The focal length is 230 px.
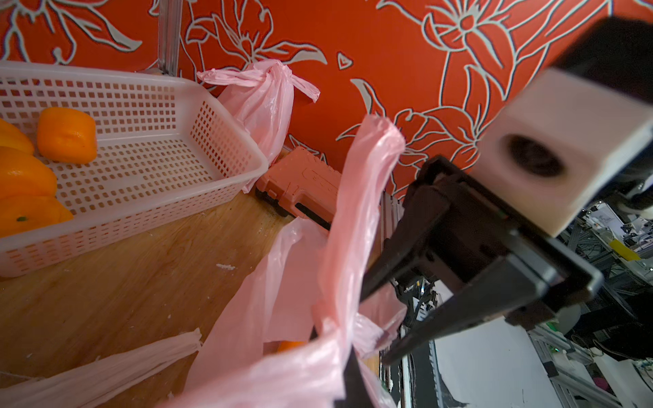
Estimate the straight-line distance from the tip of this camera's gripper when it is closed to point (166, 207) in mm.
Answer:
309

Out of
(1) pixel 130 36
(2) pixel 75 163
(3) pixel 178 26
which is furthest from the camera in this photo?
(3) pixel 178 26

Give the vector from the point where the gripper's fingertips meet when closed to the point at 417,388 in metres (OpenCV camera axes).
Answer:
(0.147, 0.253, 0.291)

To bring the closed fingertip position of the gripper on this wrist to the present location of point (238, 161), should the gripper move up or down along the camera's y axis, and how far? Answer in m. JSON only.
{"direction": "up", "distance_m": 0.115}

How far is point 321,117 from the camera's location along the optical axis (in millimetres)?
683

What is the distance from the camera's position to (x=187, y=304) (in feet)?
1.003

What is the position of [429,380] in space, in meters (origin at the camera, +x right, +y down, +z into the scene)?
(0.176, 0.306, 0.406)

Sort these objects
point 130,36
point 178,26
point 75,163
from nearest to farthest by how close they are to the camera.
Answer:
1. point 75,163
2. point 130,36
3. point 178,26

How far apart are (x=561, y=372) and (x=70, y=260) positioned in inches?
39.93

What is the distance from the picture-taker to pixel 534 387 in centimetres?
52.1

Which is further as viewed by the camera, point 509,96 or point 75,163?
point 509,96

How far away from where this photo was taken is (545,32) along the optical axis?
49.7 cm

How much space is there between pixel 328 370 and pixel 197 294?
1.061 feet

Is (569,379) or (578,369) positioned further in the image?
(578,369)

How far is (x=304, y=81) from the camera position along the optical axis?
0.583 meters

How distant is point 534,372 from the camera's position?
0.555m

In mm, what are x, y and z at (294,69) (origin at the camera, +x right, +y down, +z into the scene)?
(-97, -327, 624)

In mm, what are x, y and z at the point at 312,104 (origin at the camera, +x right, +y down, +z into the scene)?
(-51, -253, 667)

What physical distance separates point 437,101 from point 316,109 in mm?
332

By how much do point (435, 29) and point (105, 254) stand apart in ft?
2.381

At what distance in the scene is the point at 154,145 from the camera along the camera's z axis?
1.443ft

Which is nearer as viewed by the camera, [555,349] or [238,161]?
[238,161]

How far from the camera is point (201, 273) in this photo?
1.112ft

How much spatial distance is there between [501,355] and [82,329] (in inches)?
29.91

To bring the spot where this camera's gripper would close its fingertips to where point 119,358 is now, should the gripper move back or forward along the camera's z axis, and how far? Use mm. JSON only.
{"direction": "forward", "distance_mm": 135}

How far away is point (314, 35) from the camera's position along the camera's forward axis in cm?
57.5

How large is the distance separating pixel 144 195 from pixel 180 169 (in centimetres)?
8.5
